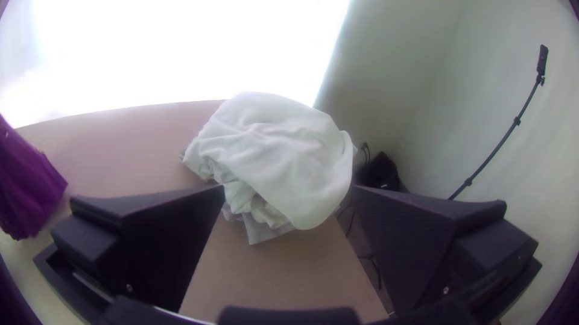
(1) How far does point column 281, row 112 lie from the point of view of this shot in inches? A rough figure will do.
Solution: around 15 inches
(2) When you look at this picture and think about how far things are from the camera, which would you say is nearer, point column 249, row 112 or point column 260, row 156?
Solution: point column 260, row 156
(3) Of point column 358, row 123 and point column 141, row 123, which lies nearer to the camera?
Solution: point column 141, row 123
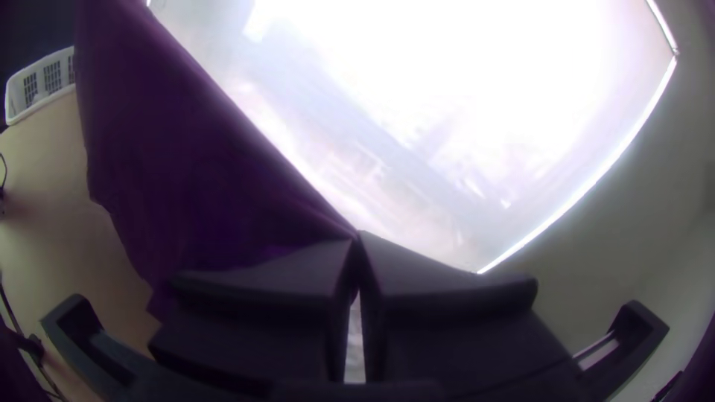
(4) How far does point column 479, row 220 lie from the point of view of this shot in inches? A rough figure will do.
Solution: around 30 inches
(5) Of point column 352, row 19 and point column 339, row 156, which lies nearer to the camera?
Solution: point column 352, row 19
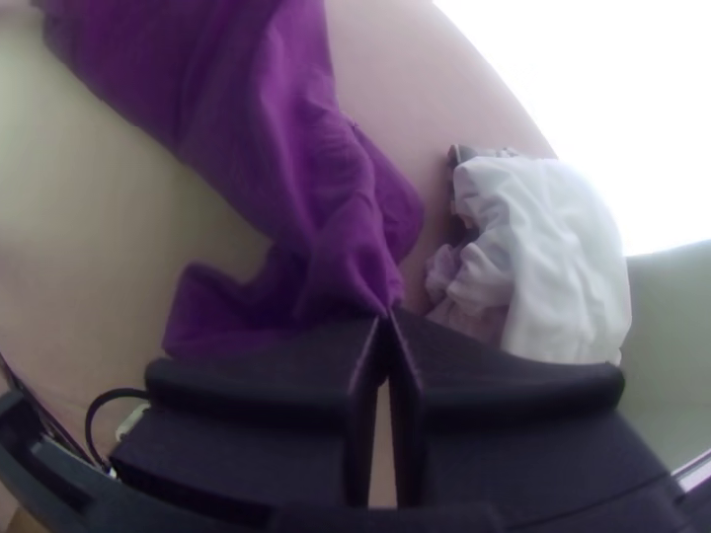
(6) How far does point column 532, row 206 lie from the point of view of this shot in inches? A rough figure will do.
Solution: around 11 inches
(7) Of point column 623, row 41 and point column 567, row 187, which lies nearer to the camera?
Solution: point column 567, row 187
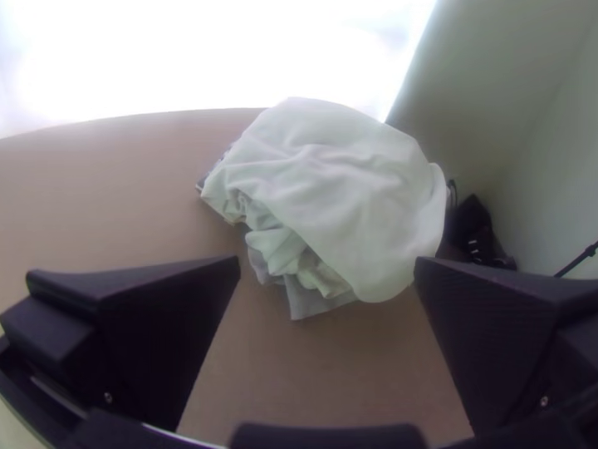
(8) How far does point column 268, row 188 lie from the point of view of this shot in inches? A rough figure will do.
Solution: around 11 inches
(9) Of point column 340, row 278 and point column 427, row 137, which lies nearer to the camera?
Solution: point column 340, row 278
